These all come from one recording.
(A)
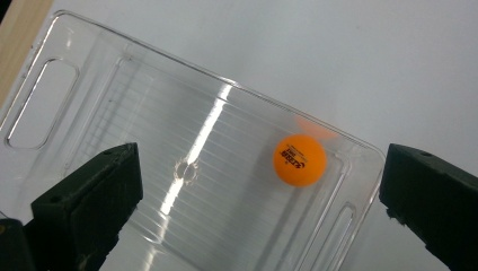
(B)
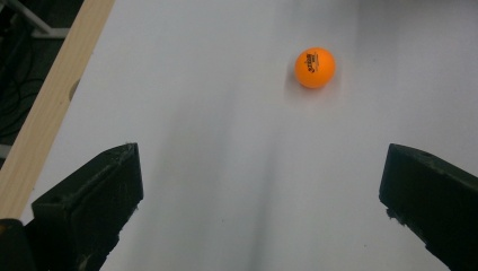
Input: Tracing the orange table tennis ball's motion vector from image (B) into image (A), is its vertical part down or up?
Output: down
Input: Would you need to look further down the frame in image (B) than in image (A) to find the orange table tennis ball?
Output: no
